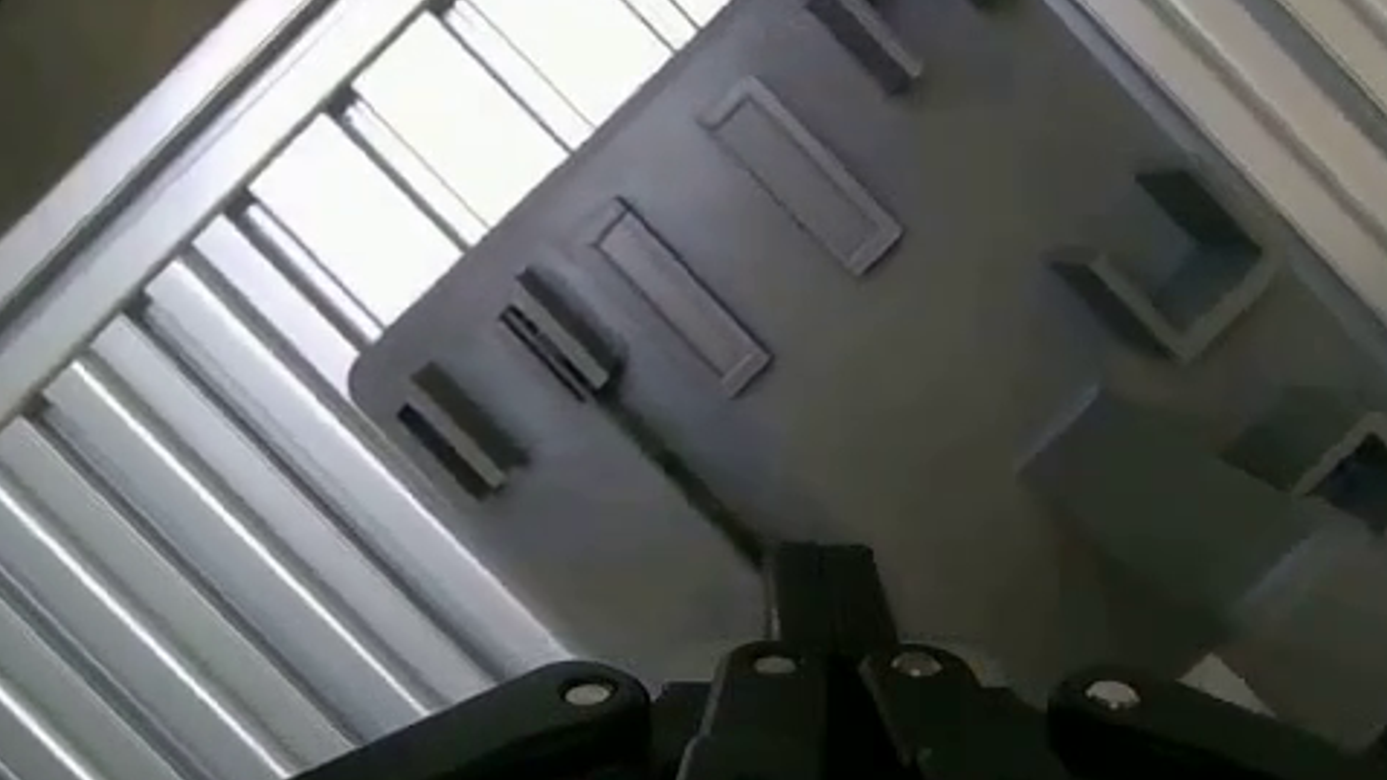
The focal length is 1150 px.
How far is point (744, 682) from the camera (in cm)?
10.5
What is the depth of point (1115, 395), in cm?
30.4
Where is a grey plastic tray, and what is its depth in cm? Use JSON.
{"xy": [845, 265], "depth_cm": 30.2}
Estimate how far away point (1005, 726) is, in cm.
9.5
